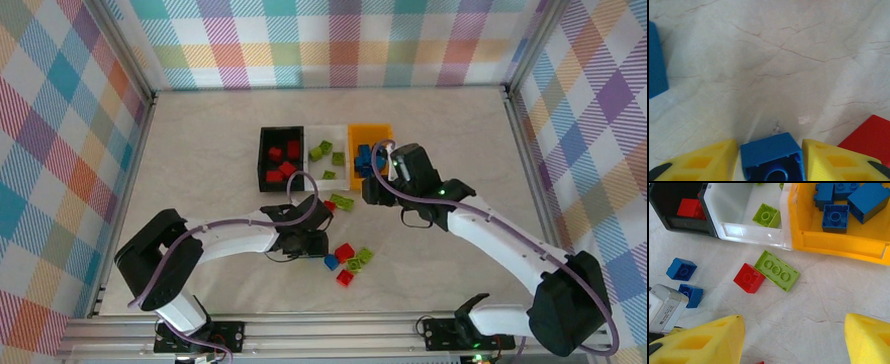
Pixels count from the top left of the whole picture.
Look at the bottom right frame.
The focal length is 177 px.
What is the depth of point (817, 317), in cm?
23.0
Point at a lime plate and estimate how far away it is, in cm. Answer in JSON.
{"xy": [777, 270], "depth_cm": 25.3}
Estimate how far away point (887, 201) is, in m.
0.215
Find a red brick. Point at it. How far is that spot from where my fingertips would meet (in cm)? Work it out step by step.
Where the fingertips would meet: pixel (793, 323), depth ≈ 9.3 cm
Red brick: pixel (749, 277), depth ≈ 25.0 cm
Ahead = object depth − fingertip depth = 25.0 − 9.3 = 15.7 cm
Right of the fingertips ≈ -6.1 cm
Down from the fingertips ≈ -0.5 cm
Straight-line distance = √(ahead² + right² + down²) = √(15.7² + (-6.1)² + (-0.5)²) = 16.9 cm
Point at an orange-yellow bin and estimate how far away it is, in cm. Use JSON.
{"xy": [847, 244], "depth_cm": 19.8}
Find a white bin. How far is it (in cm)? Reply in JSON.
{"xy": [735, 192], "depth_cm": 27.1}
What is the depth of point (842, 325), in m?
0.218
